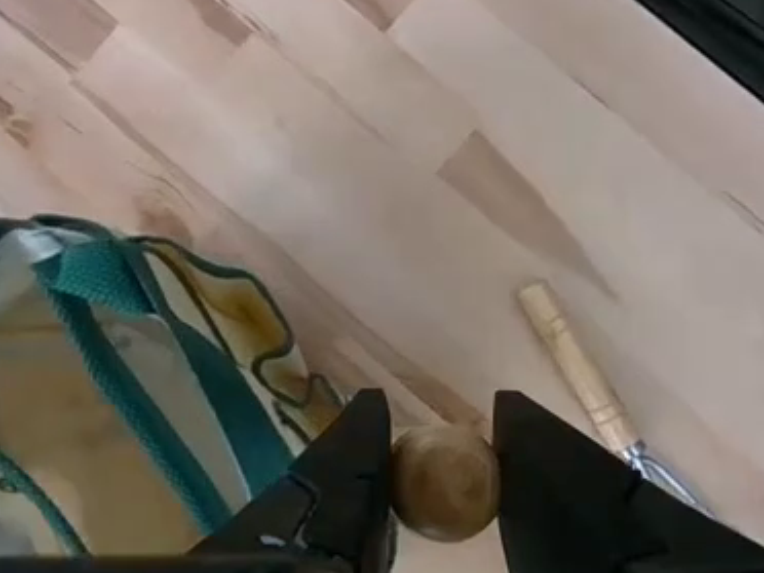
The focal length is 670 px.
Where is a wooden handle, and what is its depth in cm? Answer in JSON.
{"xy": [590, 387], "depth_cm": 33.0}
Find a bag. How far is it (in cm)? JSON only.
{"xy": [101, 403], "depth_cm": 23.7}
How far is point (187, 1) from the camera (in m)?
0.367
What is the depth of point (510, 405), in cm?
10.0
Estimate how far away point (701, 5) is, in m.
0.337
